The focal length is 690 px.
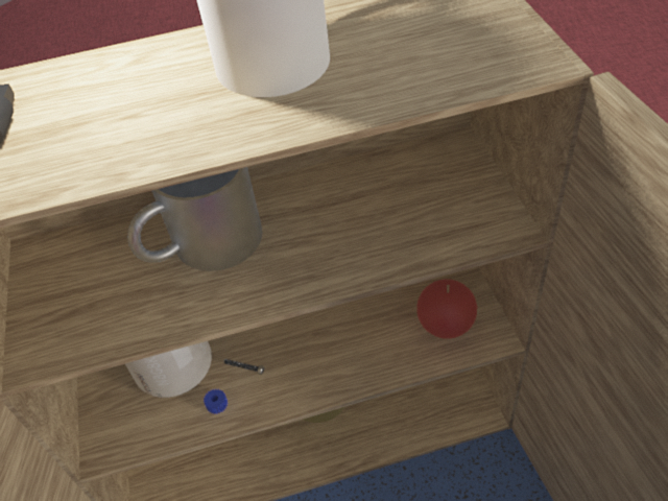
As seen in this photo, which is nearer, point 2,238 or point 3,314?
point 3,314

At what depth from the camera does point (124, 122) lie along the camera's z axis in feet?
1.556

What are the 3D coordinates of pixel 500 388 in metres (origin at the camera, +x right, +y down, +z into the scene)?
(0.201, 0.167, 0.833)

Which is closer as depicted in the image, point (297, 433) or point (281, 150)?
point (281, 150)

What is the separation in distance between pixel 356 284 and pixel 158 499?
425mm

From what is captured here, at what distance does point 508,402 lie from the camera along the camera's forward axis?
815mm

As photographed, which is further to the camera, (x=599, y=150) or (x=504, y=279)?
(x=504, y=279)

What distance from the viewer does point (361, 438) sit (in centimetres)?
84.6

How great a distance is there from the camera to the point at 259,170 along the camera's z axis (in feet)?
2.191

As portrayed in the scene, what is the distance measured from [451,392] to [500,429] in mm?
75

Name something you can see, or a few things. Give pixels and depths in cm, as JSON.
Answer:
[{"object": "gear", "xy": [215, 401], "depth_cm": 70.6}, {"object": "mug", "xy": [204, 221], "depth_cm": 55.5}]

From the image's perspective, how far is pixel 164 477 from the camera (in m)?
0.836

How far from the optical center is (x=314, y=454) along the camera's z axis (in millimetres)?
838

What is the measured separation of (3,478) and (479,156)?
0.499 m

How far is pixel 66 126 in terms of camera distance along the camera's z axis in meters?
0.477

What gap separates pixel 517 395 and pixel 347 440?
213mm

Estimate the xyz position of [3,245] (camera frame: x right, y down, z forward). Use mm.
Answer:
(-300, -4, 627)

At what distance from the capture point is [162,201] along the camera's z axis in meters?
0.551
